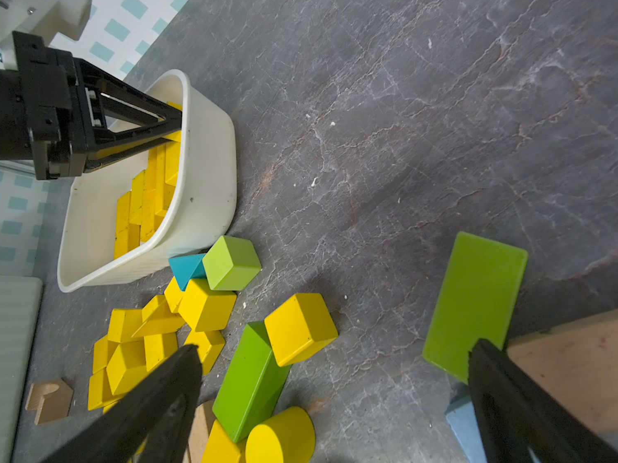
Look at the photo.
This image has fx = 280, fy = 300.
Along where the gripper points, the separation between its tips and the yellow cylinder is 0.9 in.
From the hand's current position, the yellow block at <300, 326> is to the left.
In the wrist camera view, aligning the jaws with the green block at <487, 264> takes a move of 2.7 in to the right and 0.5 in up.
Compared with the fingertips, the yellow cube at <210, 342> sits off to the side by 3.9 in to the left.
Relative to the end effector, the yellow cylinder falls on the left.
Seen from the camera, the yellow cube at <210, 342> lies at a depth of 8.9 in.
